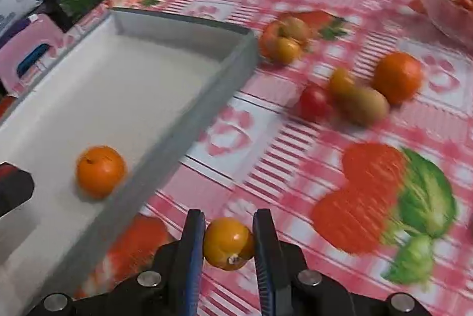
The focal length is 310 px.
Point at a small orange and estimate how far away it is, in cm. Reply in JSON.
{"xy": [228, 244], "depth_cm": 10.2}
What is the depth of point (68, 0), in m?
1.240
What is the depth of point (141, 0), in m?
0.389
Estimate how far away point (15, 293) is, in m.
0.185
